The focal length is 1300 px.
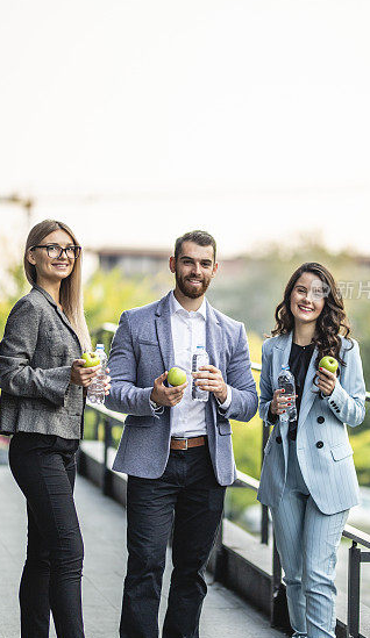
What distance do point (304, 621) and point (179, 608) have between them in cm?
49

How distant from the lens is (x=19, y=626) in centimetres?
595

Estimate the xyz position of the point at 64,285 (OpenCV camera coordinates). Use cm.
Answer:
(-44, -12, 476)

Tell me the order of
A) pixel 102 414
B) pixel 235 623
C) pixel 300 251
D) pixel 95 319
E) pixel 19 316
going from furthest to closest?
pixel 300 251
pixel 95 319
pixel 102 414
pixel 235 623
pixel 19 316

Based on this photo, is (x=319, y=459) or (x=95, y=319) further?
(x=95, y=319)

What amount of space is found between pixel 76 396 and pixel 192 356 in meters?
0.51

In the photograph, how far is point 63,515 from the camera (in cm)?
454

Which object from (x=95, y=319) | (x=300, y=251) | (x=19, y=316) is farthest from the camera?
(x=300, y=251)

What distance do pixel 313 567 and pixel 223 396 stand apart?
73 cm

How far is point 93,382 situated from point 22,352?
0.27m

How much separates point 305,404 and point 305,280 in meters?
0.47

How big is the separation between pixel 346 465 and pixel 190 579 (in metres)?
0.76

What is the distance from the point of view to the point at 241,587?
6721 millimetres

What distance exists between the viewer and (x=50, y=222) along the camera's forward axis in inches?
183

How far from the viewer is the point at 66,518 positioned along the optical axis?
14.9 feet

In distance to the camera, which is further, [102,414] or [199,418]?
[102,414]

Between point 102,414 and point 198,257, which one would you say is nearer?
point 198,257

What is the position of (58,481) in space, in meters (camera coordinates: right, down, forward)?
(-0.44, 0.57, 4.56)

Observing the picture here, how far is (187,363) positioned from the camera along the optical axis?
194 inches

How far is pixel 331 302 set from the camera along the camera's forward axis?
16.1 ft

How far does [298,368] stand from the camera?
16.4ft

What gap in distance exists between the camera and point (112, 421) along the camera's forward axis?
959cm

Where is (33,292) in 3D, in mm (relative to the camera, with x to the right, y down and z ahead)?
(-541, -95, 4633)
